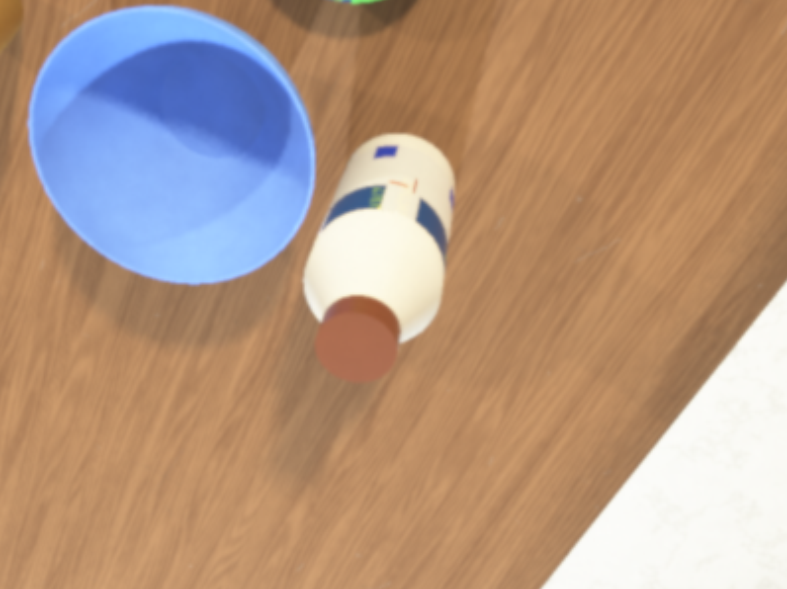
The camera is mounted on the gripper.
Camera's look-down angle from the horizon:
59 degrees
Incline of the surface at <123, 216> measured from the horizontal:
65 degrees
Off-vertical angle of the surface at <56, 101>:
20 degrees
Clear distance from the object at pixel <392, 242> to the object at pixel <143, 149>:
9 mm
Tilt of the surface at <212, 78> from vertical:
90 degrees
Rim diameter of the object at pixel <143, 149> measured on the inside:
122 mm
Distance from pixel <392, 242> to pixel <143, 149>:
159 mm
